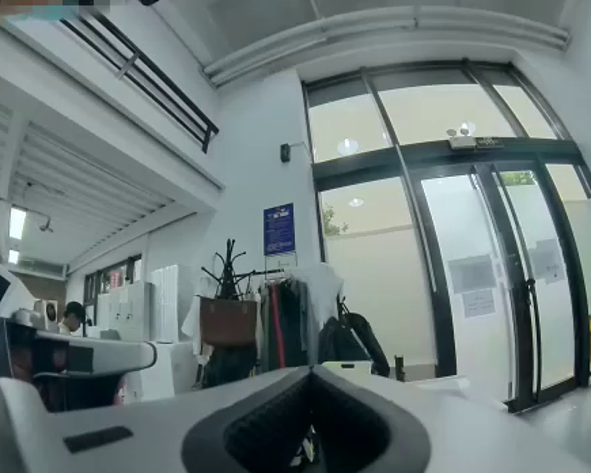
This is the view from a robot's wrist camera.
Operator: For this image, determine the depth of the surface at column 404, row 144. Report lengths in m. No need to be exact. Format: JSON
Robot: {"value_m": 1.93}
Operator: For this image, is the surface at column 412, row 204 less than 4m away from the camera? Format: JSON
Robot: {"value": true}
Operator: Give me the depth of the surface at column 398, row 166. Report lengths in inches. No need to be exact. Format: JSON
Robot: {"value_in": 75}
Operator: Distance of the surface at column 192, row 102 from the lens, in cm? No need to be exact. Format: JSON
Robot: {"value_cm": 231}
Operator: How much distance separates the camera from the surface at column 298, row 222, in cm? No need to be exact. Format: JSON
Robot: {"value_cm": 175}
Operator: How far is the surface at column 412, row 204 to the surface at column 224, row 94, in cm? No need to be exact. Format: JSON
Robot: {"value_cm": 331}
